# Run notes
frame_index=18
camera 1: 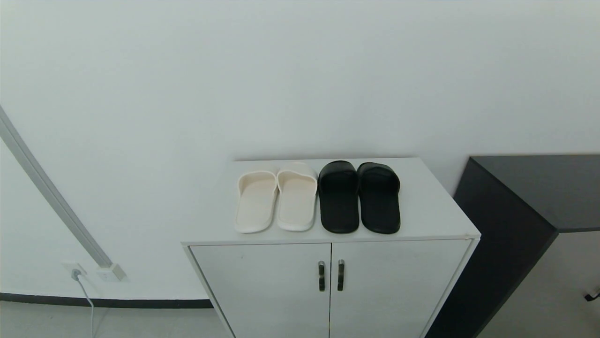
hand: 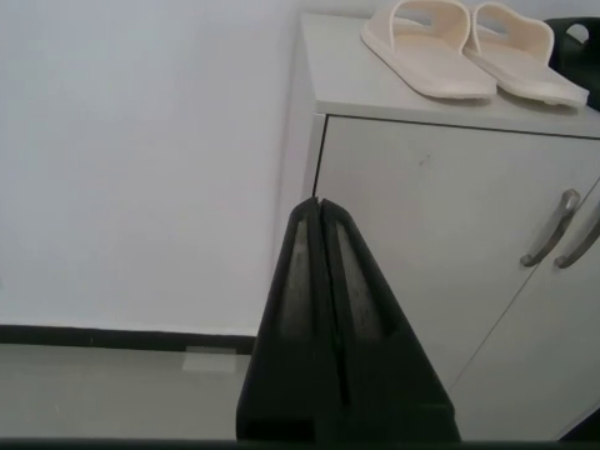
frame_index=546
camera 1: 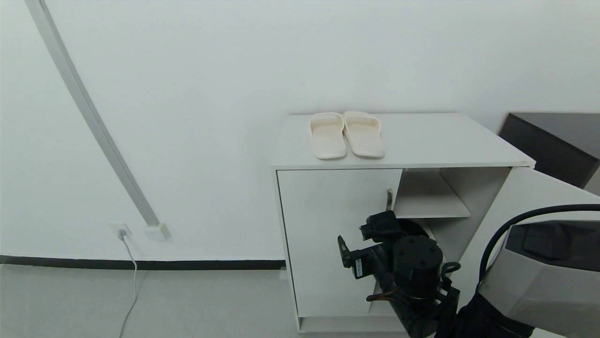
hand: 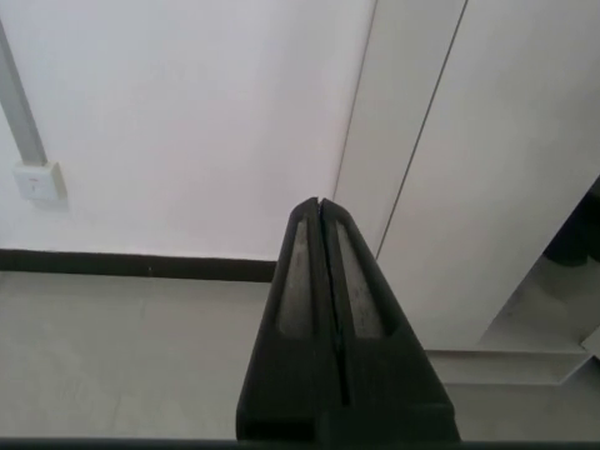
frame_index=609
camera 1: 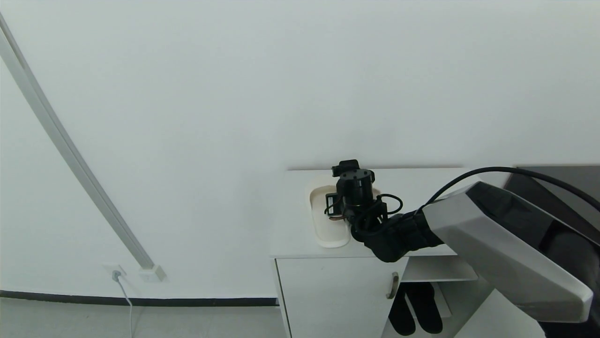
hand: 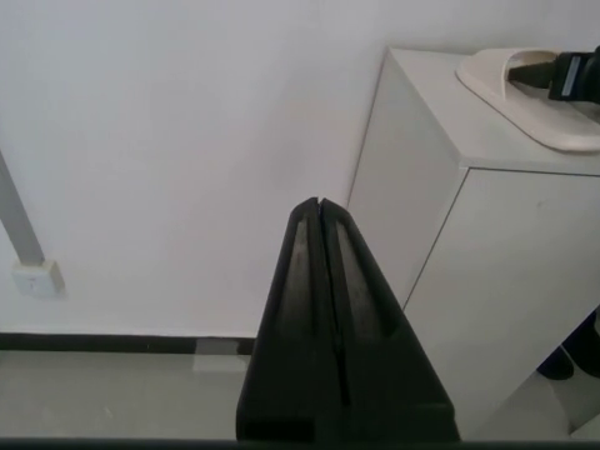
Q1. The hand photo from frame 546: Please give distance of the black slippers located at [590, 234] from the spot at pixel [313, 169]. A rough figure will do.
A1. ~14 inches

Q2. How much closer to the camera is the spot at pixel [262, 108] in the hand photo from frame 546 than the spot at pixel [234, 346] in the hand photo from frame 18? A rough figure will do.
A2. 6 inches

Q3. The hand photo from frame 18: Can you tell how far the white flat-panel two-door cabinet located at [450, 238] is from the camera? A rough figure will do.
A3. ~11 inches

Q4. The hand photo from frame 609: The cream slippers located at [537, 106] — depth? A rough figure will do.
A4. ~11 inches

